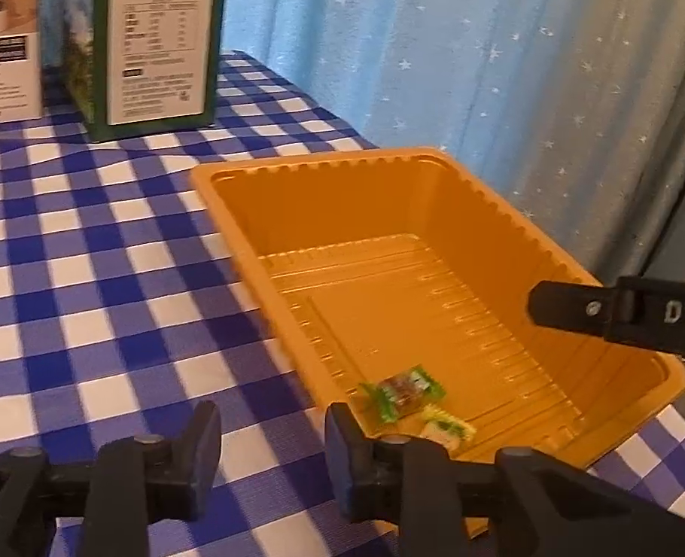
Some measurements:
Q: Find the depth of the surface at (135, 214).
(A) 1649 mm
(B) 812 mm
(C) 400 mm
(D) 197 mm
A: (C) 400 mm
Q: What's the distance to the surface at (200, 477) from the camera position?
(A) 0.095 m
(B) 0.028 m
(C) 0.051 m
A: (A) 0.095 m
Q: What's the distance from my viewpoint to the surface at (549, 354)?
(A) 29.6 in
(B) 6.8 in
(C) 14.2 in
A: (C) 14.2 in
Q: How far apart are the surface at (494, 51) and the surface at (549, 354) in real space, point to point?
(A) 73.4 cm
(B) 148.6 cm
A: (A) 73.4 cm
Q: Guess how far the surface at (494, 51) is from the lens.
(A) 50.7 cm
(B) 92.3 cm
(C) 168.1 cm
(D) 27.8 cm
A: (B) 92.3 cm
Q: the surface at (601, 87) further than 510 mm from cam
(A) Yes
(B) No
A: (A) Yes
